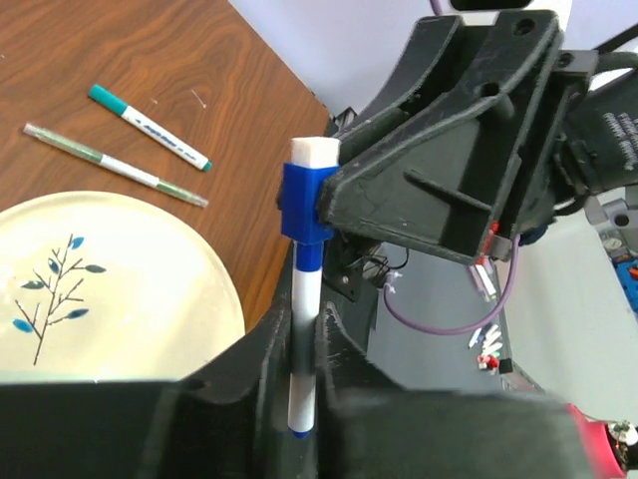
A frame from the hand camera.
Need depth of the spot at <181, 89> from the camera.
0.430 m
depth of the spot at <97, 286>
0.277 m
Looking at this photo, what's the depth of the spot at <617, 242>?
2.514 m
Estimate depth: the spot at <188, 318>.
0.319 m
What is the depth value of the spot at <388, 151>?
0.118 m
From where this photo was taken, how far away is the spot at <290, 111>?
0.583 m
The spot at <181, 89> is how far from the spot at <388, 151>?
0.387 m
